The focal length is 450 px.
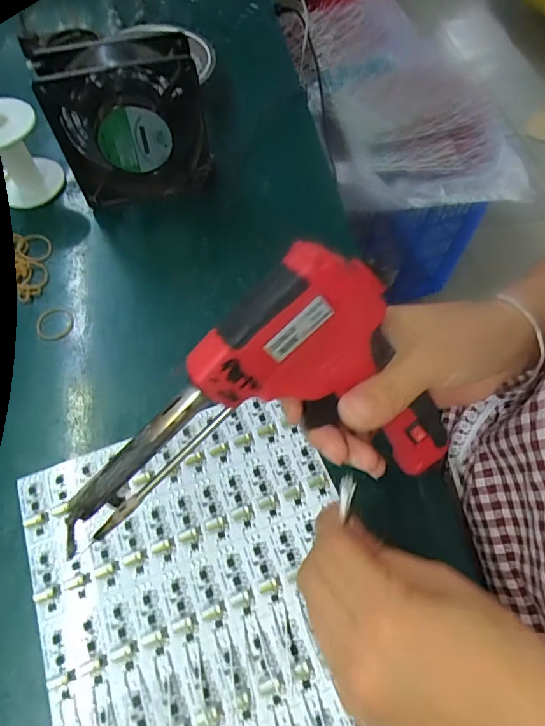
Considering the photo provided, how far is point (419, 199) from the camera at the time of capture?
2.737 feet

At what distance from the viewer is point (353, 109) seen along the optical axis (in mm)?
990

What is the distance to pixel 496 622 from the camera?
0.176 meters

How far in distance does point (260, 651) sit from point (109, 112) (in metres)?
0.396

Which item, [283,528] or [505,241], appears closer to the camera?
[283,528]

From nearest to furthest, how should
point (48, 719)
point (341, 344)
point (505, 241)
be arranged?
point (341, 344), point (48, 719), point (505, 241)

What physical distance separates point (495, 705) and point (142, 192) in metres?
0.436

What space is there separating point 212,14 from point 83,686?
0.682 metres

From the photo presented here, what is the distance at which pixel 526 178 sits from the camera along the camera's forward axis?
877 mm

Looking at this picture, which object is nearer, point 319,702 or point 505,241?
point 319,702

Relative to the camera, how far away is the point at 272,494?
304mm

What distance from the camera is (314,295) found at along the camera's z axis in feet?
0.631

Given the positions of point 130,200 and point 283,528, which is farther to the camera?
point 130,200

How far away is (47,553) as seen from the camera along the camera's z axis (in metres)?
0.287

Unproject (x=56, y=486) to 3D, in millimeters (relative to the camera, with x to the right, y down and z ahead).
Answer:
(-146, 84, 307)

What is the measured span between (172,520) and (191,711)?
0.103 metres

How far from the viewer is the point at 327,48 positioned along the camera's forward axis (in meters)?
1.000

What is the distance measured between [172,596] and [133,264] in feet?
0.909

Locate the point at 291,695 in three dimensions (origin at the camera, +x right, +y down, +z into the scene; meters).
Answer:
(0.011, 0.187, 0.254)

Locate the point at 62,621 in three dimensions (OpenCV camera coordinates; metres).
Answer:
(-0.125, 0.155, 0.270)

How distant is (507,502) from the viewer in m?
0.279

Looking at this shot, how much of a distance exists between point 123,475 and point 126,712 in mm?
148

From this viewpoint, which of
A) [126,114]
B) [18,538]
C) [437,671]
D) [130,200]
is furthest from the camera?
[130,200]
